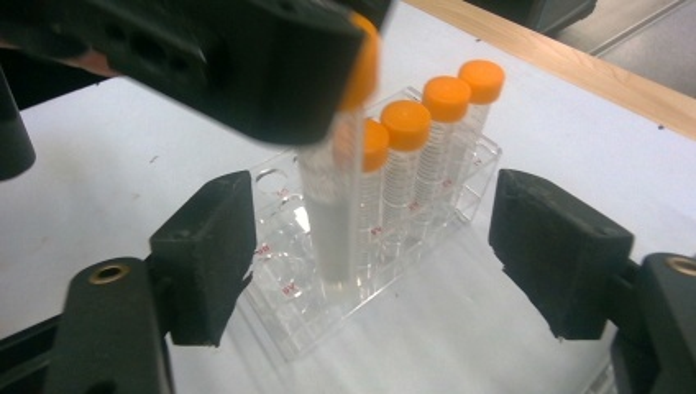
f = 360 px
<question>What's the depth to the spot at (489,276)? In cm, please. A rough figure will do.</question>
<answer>Depth: 23 centimetres.</answer>
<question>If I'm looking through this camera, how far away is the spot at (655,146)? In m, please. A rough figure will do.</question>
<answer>Roughly 0.30 metres from the viewpoint.</answer>
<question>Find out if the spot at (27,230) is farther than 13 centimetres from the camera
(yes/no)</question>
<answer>yes</answer>
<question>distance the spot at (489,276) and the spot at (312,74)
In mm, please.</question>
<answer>Roughly 213 millimetres.</answer>
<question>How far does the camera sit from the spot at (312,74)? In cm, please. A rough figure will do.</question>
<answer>5 centimetres, roughly.</answer>
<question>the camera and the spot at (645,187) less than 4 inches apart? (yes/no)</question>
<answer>no</answer>
